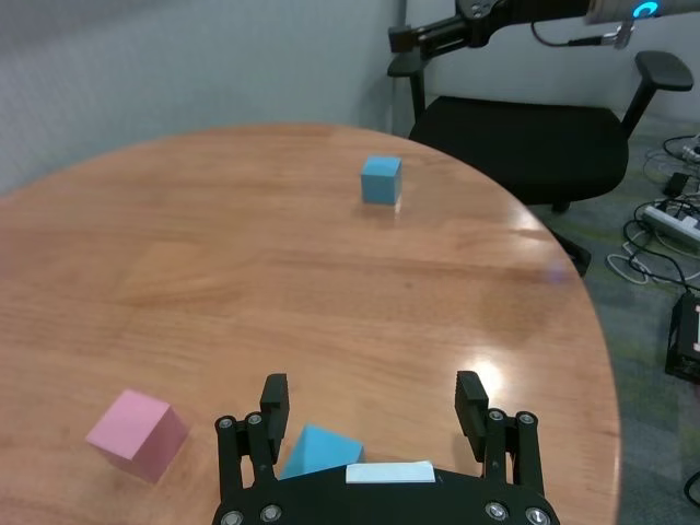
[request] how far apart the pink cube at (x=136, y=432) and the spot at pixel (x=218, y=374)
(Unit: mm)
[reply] 64 millimeters
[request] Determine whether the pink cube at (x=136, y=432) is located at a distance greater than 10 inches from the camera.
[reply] no
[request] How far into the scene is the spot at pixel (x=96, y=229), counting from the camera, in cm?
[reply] 39.7 centimeters
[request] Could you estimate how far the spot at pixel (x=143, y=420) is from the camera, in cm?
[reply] 21.2 centimeters
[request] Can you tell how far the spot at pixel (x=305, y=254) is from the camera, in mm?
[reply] 343 millimeters
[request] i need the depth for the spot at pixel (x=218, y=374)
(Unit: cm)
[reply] 26.6 centimeters
